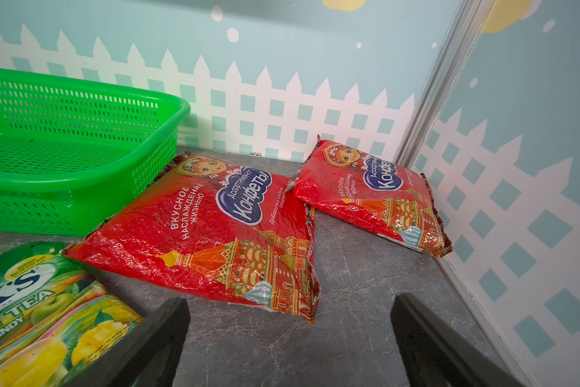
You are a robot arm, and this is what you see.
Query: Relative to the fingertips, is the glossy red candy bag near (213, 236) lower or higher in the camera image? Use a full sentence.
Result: The glossy red candy bag near (213, 236) is higher in the camera image.
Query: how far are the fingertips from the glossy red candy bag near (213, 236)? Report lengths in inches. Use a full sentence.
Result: The separation between the fingertips and the glossy red candy bag near (213, 236) measures 6.1 inches.
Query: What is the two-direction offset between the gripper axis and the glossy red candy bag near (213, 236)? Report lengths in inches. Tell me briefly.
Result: You'd move 3.2 inches left and 2.1 inches down.
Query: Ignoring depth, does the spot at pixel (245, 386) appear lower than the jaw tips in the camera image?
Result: Yes.
